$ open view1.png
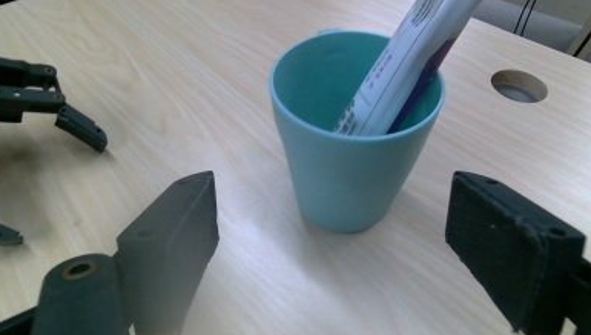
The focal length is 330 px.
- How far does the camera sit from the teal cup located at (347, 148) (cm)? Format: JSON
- {"result_cm": 14.5}
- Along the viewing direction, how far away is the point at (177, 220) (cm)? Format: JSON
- {"result_cm": 7.3}
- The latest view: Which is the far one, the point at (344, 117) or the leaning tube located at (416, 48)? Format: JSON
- {"result": "point at (344, 117)"}
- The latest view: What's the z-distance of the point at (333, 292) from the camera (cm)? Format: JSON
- {"result_cm": 20.0}
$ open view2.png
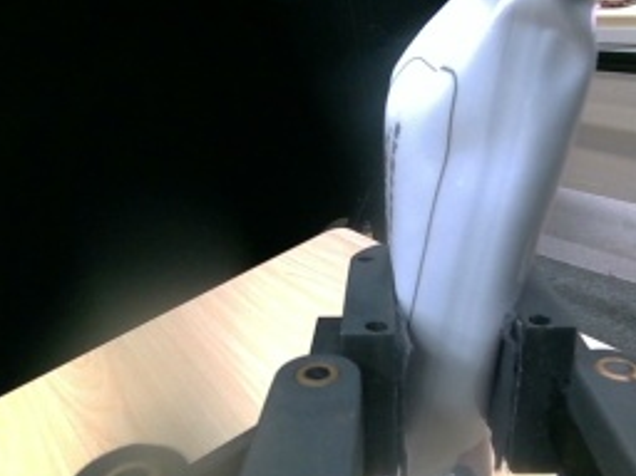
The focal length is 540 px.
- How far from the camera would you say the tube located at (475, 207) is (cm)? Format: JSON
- {"result_cm": 7.0}
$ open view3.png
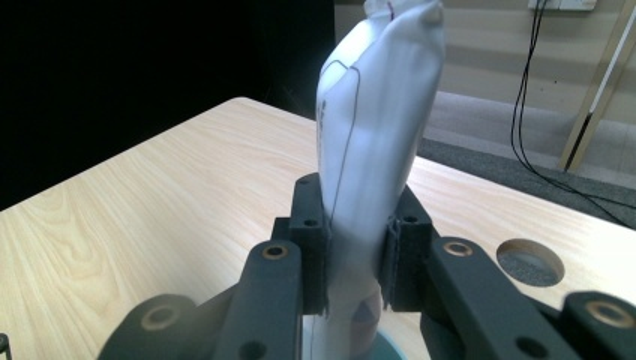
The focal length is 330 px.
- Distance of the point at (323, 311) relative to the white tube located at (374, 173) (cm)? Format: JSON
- {"result_cm": 3.9}
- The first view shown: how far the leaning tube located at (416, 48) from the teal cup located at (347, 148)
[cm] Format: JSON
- {"result_cm": 5.7}
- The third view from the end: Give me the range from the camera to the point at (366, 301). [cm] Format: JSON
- {"result_cm": 19.5}
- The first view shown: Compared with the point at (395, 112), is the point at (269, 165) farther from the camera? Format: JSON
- {"result": true}
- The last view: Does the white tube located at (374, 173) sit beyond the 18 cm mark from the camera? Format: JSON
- {"result": false}
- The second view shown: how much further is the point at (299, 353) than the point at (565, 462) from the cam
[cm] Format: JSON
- {"result_cm": 45.9}
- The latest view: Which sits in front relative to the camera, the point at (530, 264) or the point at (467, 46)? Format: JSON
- {"result": "point at (530, 264)"}
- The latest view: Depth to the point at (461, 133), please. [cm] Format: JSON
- {"result_cm": 154.5}
